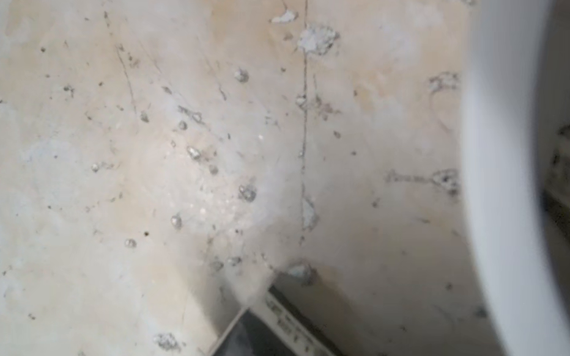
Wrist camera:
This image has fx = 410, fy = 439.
How far away does the spot at pixel (240,98) sit from the point where this was shot in centimetres?
~11.3 cm
How far away does the table located at (52,82) sit from the point where this was shot in centimetres?
~12.7 cm
How far away does the spot at pixel (18,38) sit from the point where this was shot in centimetres?
~12.8 cm
